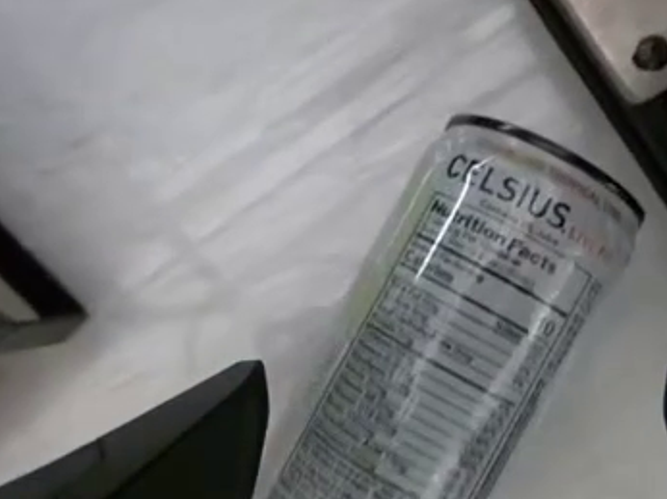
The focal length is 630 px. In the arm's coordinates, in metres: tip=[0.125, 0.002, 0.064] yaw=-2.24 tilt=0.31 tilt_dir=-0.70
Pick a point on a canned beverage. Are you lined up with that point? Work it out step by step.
Canned beverage: pixel (504, 247)
Where the gripper would land: (464, 362)
Offset right in the image ≈ 0.009 m
Offset up in the image ≈ 0.025 m
Image right, in the arm's axes = (cos(yaw), sin(yaw)) = (cos(-2.24), sin(-2.24)) = (-0.620, -0.784)
Image up, in the arm's axes = (-sin(yaw), cos(yaw)) = (0.784, -0.620)
Move = offset right × image right + offset up × image up = 0.009 × (-0.620, -0.784) + 0.025 × (0.784, -0.620) = (0.014, -0.023) m
Goal = tip + move = (0.125, 0.002) + (0.014, -0.023) = (0.139, -0.021) m
Distance to move = √(0.014² + (-0.023)²) = 0.027 m
Lined up (within 0.02 m)? 0.027 ≥ 0.02, so no
